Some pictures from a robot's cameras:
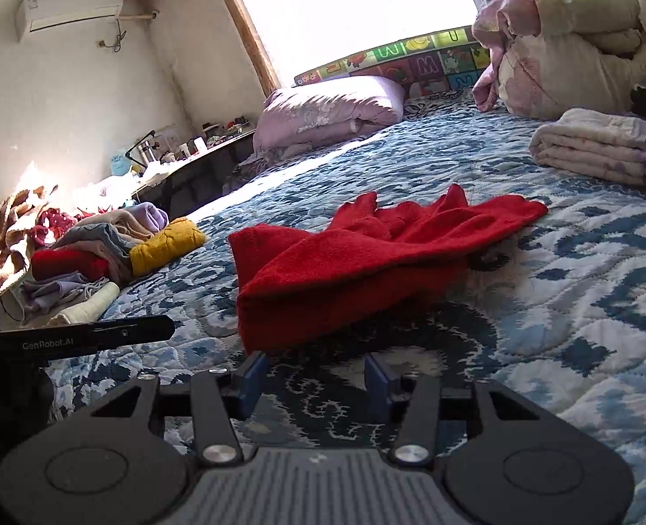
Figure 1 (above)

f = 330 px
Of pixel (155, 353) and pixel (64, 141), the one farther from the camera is pixel (64, 141).
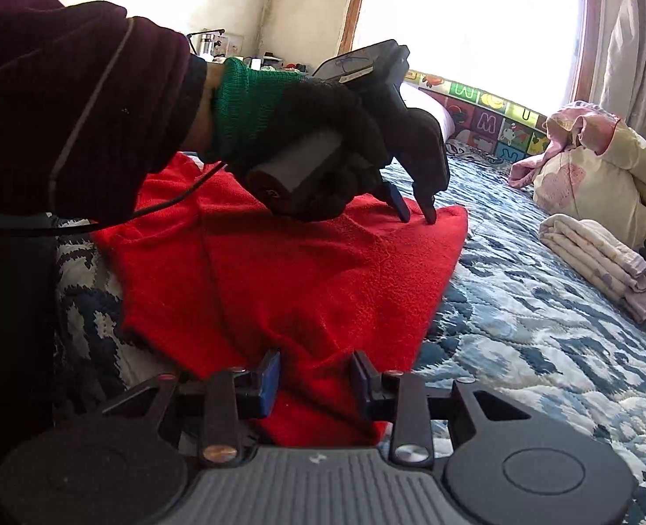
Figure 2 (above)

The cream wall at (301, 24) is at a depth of 1.91 m.
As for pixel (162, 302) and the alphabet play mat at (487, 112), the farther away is the alphabet play mat at (487, 112).
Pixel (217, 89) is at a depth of 0.18 m.
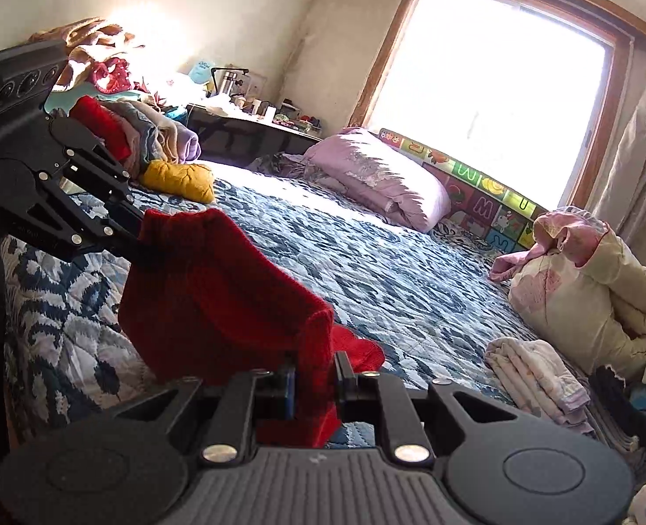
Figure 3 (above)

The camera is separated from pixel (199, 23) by 1.52 m.
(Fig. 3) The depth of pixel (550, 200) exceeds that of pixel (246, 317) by 1.43 m.
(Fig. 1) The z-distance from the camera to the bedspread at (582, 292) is 0.19 m.
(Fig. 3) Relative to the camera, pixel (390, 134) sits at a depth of 1.93 m.
